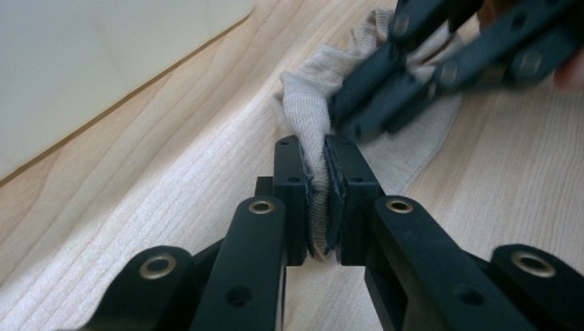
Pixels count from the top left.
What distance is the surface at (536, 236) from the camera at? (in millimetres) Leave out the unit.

145

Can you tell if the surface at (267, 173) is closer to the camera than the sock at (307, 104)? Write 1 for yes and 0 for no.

0

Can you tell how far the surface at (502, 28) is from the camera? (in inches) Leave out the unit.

3.9

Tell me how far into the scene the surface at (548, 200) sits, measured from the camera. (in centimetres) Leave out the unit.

15.6

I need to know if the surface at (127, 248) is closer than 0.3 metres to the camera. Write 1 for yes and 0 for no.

1

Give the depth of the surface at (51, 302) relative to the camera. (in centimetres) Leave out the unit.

11.0

